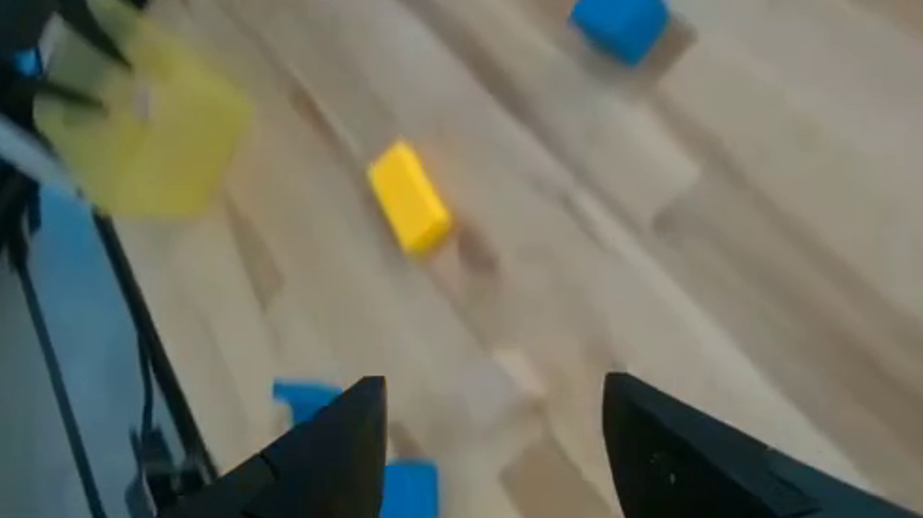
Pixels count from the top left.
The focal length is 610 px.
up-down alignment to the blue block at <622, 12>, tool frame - 80mm up
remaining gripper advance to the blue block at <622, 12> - 211mm
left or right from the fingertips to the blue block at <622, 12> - right
